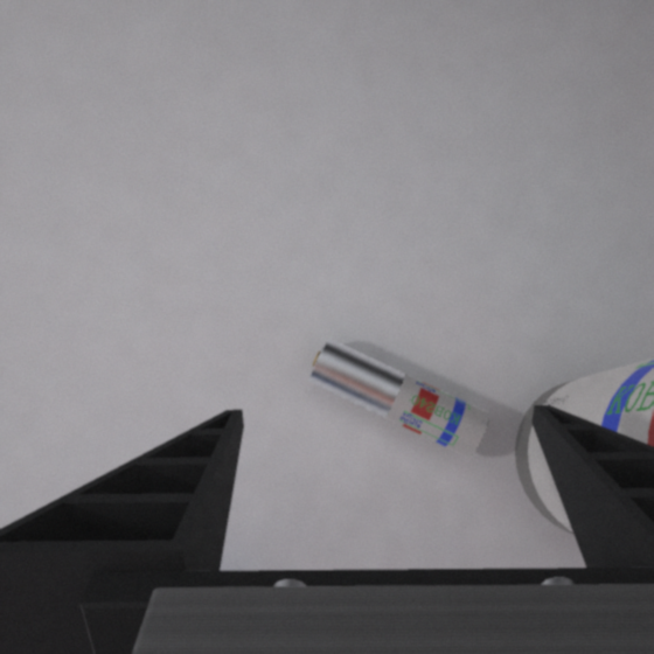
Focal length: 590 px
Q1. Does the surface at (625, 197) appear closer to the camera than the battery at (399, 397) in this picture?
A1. no

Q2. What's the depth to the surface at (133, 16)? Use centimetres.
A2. About 26.2 cm from the camera.

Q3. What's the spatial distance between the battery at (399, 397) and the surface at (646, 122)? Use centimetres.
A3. About 16.3 cm.

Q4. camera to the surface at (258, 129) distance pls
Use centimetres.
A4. The surface at (258, 129) sits about 25.1 cm away.

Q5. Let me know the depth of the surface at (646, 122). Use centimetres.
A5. The camera is 25.2 cm from the surface at (646, 122).

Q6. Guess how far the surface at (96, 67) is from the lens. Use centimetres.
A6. It's 25.7 cm away.

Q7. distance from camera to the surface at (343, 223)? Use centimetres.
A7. About 24.3 cm from the camera.

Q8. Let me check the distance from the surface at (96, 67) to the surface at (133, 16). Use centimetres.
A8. About 2.9 cm.

